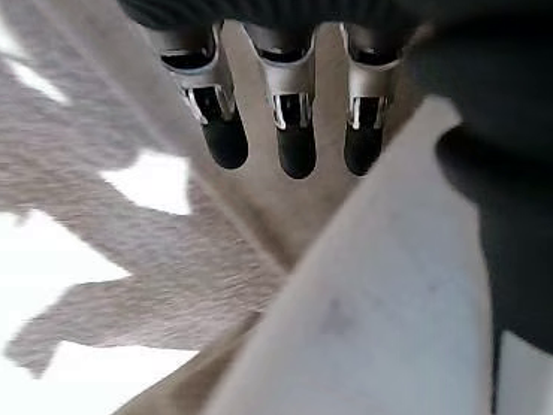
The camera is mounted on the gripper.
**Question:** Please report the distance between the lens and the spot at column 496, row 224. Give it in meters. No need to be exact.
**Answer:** 0.07 m or so.

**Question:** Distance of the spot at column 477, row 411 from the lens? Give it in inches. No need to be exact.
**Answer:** The camera is 4 in from the spot at column 477, row 411.

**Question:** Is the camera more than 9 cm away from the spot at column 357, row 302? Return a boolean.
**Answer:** True

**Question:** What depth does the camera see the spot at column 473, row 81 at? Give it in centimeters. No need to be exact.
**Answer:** The camera is 7 cm from the spot at column 473, row 81.

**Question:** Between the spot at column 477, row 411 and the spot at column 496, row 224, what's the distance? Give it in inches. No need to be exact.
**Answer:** About 2 in apart.

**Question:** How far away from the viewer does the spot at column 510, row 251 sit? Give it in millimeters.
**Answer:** It's 70 mm away.

